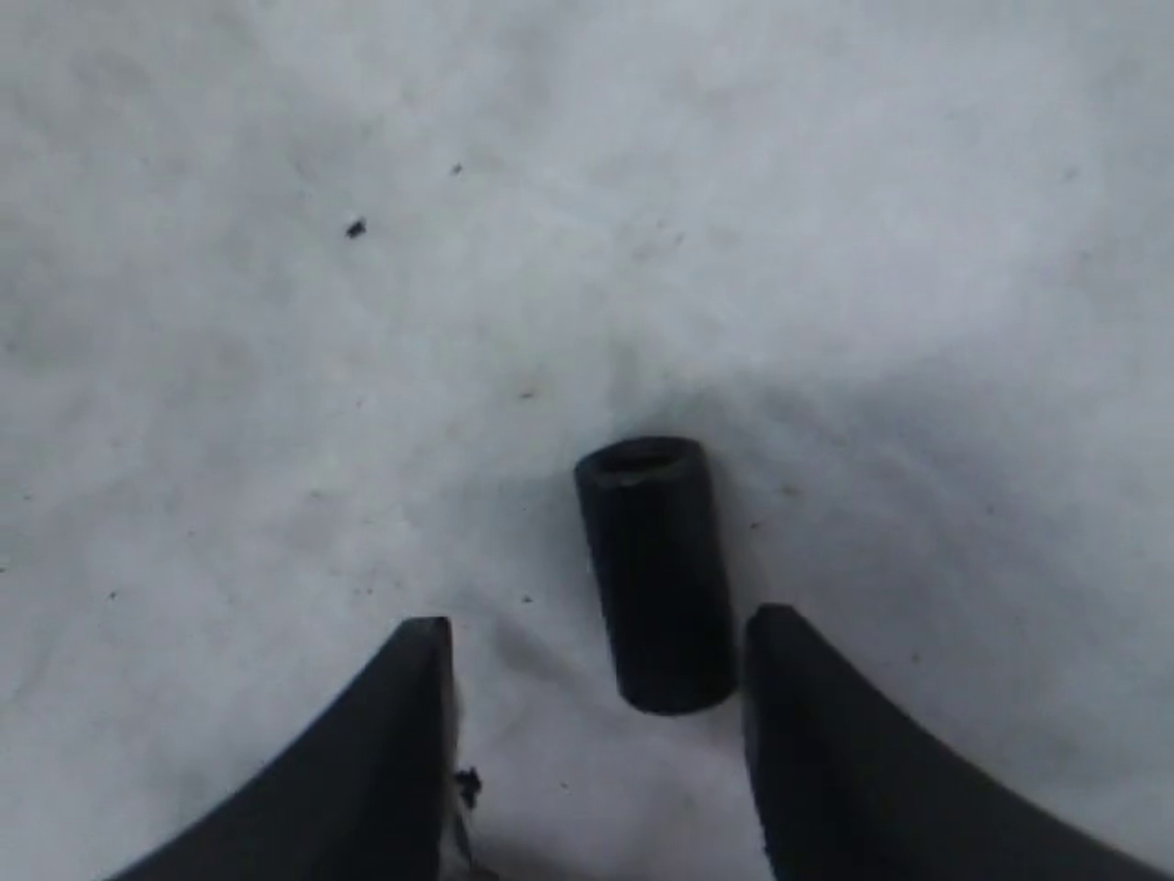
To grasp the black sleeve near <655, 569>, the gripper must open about 0.018 m.
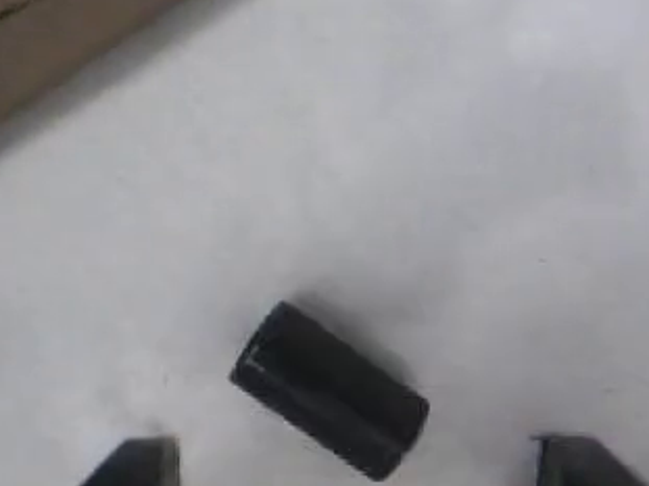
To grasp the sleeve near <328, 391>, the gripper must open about 0.018 m.
